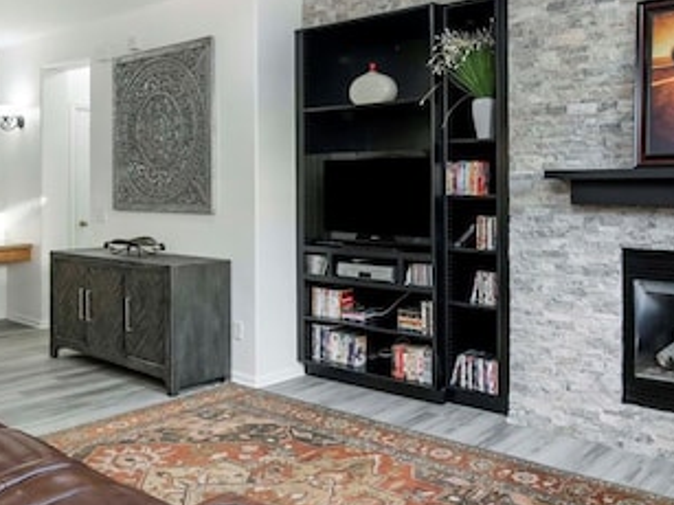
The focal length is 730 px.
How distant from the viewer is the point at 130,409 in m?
4.08

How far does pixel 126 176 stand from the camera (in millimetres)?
5462

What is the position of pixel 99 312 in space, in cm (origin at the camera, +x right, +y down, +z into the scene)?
(-161, 41, 493)

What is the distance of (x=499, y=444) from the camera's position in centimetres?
351

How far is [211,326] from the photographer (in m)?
4.61

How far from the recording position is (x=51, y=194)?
6546mm

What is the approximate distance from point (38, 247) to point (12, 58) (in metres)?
1.75

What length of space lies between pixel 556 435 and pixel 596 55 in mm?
1880

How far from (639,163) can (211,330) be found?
2693 millimetres

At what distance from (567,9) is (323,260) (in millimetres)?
2082

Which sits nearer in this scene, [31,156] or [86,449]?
[86,449]

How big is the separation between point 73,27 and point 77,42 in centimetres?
14

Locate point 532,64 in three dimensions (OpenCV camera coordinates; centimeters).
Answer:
(100, -96, 369)

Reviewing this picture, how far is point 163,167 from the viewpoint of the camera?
5.14 metres

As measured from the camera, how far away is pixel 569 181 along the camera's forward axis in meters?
3.51

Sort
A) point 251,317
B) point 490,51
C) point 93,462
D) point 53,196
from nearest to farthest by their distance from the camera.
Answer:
point 93,462 < point 490,51 < point 251,317 < point 53,196

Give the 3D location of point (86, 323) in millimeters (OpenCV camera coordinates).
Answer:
(-1734, 491, 5048)

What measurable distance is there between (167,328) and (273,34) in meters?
1.97

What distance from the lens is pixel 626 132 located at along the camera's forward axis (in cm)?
339

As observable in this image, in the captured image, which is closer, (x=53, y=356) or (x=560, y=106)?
(x=560, y=106)

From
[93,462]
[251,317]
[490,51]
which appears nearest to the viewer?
[93,462]

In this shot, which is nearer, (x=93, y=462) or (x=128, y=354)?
(x=93, y=462)

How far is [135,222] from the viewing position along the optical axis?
215 inches
